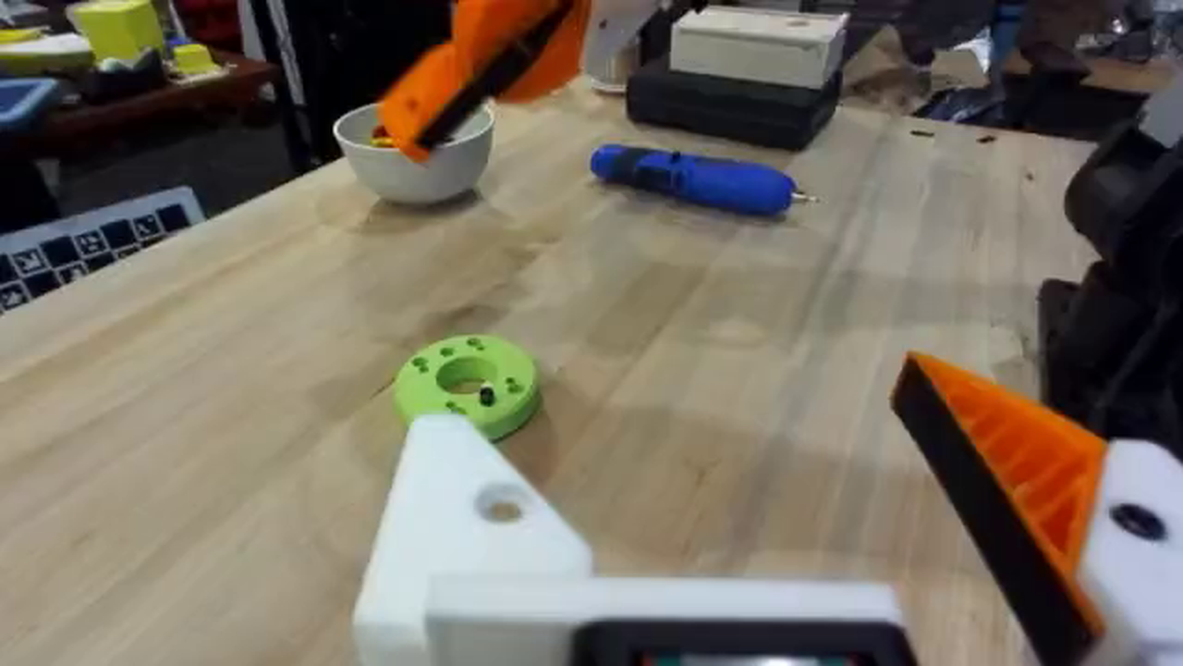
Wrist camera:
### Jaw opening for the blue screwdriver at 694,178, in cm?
About 4.5 centimetres.

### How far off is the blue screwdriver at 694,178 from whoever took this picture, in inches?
About 25.2 inches.

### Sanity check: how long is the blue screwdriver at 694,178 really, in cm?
About 20.7 centimetres.

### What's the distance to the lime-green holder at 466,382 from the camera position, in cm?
About 43.9 centimetres.

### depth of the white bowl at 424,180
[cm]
About 61.3 centimetres.

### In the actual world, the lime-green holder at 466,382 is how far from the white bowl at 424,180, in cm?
About 25.5 centimetres.

